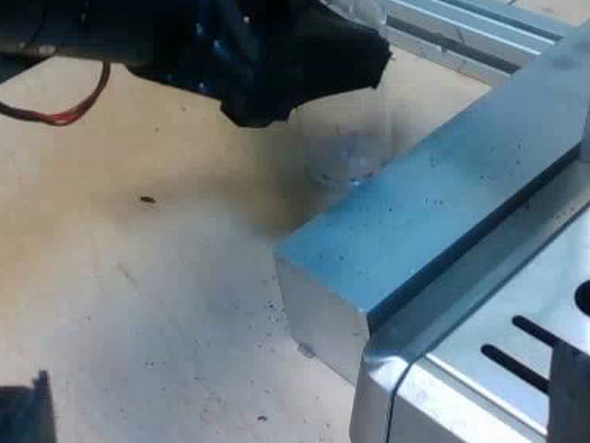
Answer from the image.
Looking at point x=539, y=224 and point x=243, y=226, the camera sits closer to point x=539, y=224.
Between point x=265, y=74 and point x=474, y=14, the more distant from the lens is point x=474, y=14.
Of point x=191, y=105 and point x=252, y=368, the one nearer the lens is point x=252, y=368.
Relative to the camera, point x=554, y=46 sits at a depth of 16.7 inches.
